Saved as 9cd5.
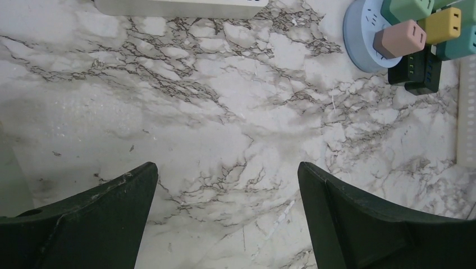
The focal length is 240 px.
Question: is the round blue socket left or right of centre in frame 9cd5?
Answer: right

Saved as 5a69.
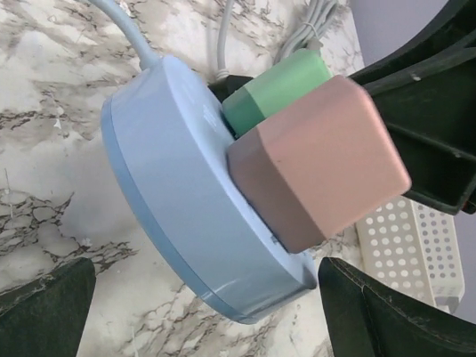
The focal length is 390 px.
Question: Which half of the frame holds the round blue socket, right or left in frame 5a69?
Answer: left

